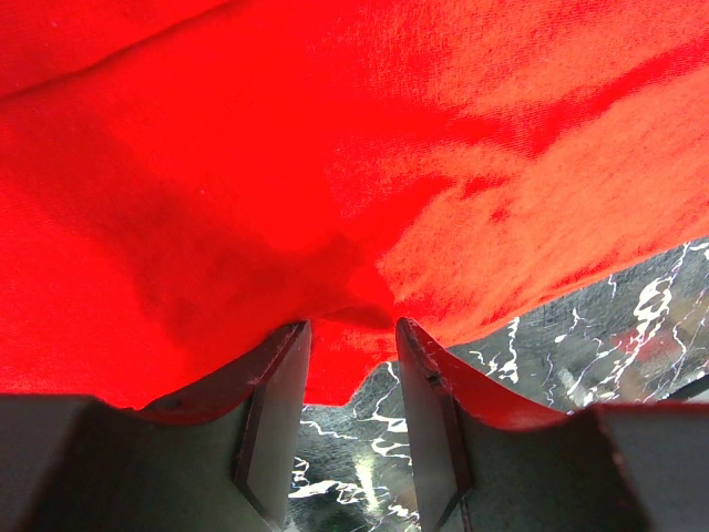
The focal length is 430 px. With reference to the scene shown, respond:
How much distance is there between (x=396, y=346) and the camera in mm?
169

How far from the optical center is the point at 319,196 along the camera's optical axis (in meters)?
0.117

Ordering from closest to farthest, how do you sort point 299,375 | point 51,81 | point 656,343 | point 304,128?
point 51,81 → point 304,128 → point 299,375 → point 656,343

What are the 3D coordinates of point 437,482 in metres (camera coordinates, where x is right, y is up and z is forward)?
(0.014, -0.037, 0.075)

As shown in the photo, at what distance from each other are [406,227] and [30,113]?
96 mm

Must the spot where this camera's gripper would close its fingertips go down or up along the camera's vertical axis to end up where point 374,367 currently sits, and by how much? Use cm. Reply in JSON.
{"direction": "down", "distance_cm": 2.0}

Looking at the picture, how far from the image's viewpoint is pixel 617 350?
10.58 inches

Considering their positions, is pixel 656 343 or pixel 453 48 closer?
pixel 453 48

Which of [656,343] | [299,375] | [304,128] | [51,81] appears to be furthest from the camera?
[656,343]

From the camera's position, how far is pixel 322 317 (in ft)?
0.480

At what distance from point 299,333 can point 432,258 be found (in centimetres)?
5.2

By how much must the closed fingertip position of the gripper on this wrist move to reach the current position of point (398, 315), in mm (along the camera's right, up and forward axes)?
(17, 3, 10)

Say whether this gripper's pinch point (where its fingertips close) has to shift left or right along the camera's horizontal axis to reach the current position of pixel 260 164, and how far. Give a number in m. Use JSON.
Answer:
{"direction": "left", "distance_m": 0.022}

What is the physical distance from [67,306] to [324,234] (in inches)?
2.78

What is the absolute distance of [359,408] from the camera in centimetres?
20.3

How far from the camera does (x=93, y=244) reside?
0.340 feet

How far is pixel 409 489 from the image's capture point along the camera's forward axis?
0.968 feet

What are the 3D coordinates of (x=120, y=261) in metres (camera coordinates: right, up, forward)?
(-0.060, 0.002, 0.109)

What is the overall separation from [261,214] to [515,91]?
0.260 ft

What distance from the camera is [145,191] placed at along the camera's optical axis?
10.0 cm

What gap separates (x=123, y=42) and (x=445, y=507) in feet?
0.338

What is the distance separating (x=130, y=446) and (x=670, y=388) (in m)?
0.440

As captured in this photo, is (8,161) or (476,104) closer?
(8,161)

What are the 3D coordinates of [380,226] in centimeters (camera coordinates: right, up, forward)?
(0.7, 1.3, 13.1)

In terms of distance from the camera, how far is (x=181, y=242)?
112mm

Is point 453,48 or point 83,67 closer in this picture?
point 83,67

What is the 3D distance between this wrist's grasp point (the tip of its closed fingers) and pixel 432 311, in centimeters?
3.5
